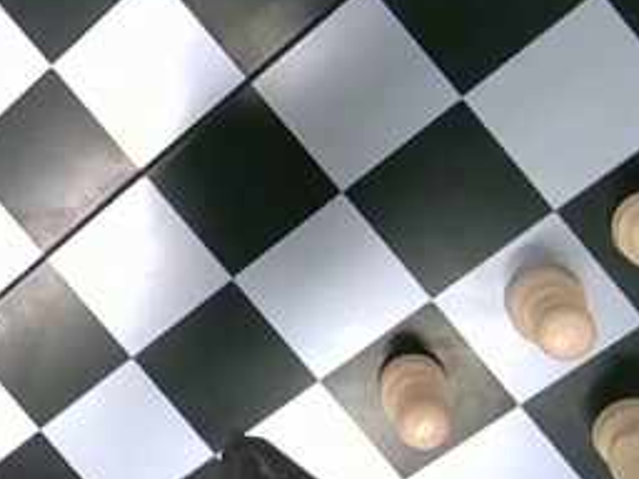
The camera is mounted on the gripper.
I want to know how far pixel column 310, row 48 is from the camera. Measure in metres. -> About 0.25 m from the camera.
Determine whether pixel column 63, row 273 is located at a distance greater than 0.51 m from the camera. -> no
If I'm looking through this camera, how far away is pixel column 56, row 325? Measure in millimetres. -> Around 259 mm.
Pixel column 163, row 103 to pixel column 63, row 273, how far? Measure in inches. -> Estimated: 2 in.
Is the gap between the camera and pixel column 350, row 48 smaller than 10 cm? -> no
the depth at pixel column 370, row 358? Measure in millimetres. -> Looks like 259 mm.
